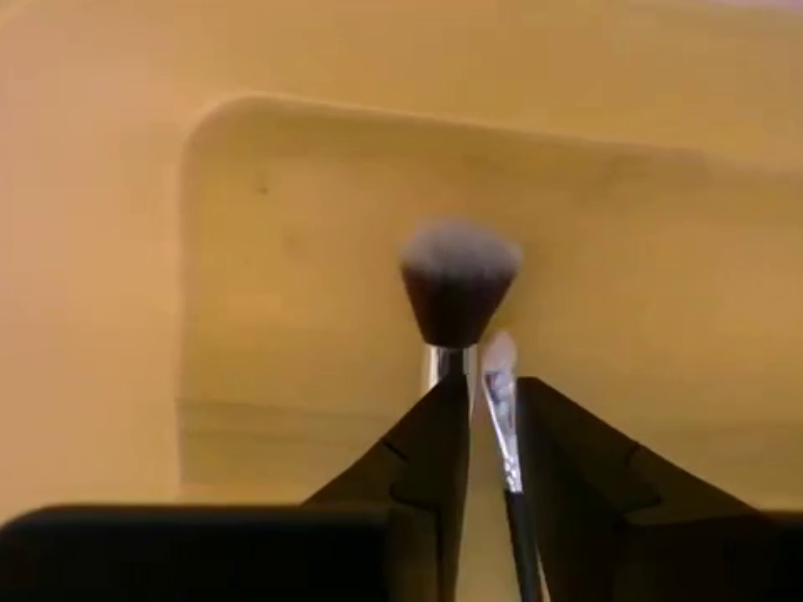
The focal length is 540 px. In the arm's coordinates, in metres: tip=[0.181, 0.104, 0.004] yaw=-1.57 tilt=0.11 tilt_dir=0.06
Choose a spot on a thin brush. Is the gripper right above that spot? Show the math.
Thin brush: at (502, 402)
Spot straight below the gripper: (489, 368)
Gap right in the picture: about 0.004 m
Gap up in the picture: about -0.008 m
Picture right, in the arm's axes = (cos(yaw), sin(yaw)) = (cos(-1.57), sin(-1.57)) = (0.001, -1.000)
Picture up, in the arm's axes = (-sin(yaw), cos(yaw)) = (1.000, 0.001)
Move = gap right * picture right + gap up * picture up = 0.004 * (0.001, -1.000) + (-0.008) * (1.000, 0.001) = (-0.008, -0.004) m
New position = tip + move = (0.181, 0.104) + (-0.008, -0.004) = (0.173, 0.100) m
Length of the move = sqrt((-0.008)^2 + (-0.004)^2) = 0.009 m
Lined up (within 0.02 m)? 0.009 < 0.02, so yes
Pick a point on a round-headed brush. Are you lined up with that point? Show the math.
Round-headed brush: at (455, 286)
Spot straight below the gripper: (489, 368)
Gap right in the picture: about -0.008 m
Gap up in the picture: about 0.020 m
Picture right, in the arm's axes = (cos(yaw), sin(yaw)) = (cos(-1.57), sin(-1.57)) = (0.001, -1.000)
Picture up, in the arm's axes = (-sin(yaw), cos(yaw)) = (1.000, 0.001)
Move = gap right * picture right + gap up * picture up = -0.008 * (0.001, -1.000) + 0.020 * (1.000, 0.001) = (0.020, 0.008) m
New position = tip + move = (0.181, 0.104) + (0.020, 0.008) = (0.201, 0.112) m
Length of the move = sqrt(0.020^2 + 0.008^2) = 0.022 m
Lined up (within 0.02 m)? 0.022 >= 0.02, so no
